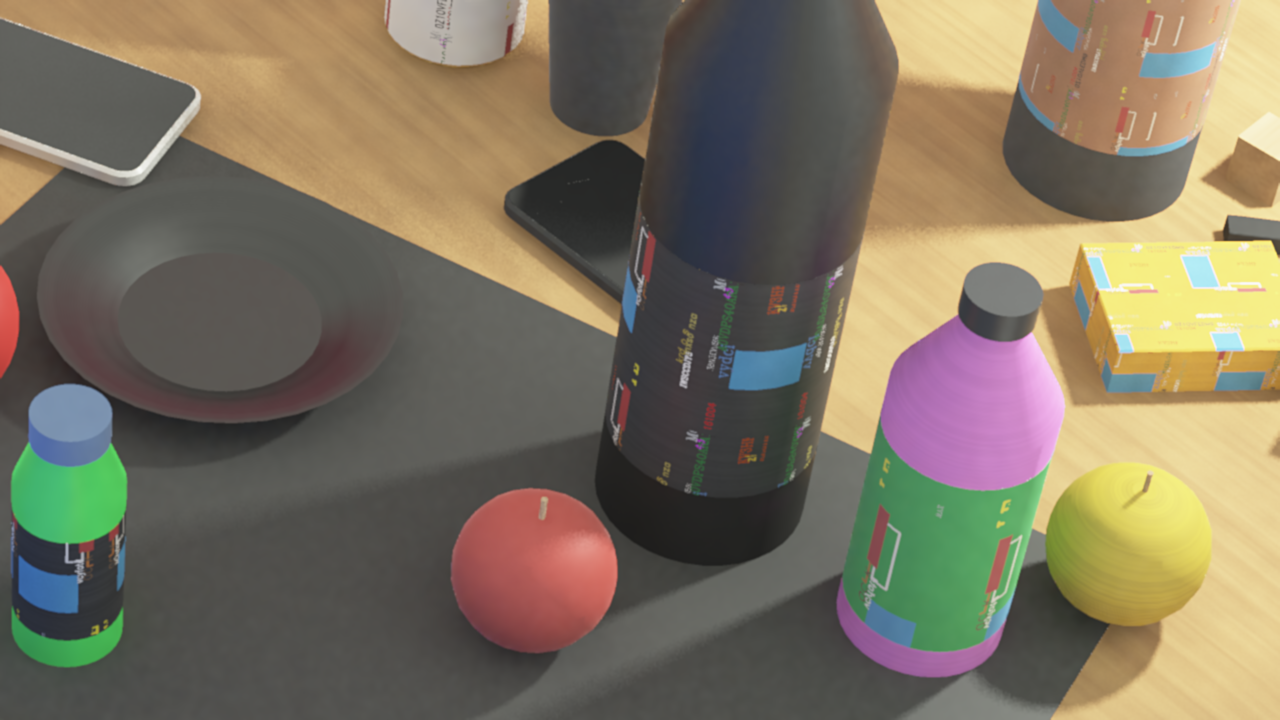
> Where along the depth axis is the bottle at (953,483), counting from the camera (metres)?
1.33 m
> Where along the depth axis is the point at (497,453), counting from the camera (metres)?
1.47 m
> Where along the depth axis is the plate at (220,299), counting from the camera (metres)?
1.51 m
